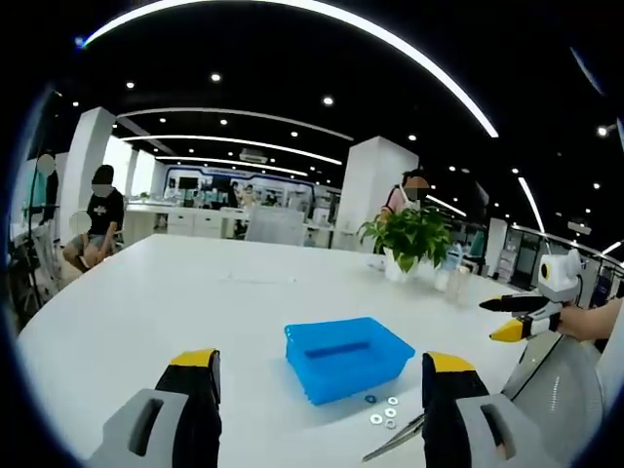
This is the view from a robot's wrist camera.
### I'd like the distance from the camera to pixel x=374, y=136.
319.8 centimetres

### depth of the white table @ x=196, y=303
37.1 centimetres

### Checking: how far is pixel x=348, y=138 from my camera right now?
351.0 centimetres

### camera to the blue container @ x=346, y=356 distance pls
31.2 centimetres

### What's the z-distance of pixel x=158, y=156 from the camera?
403.8 centimetres

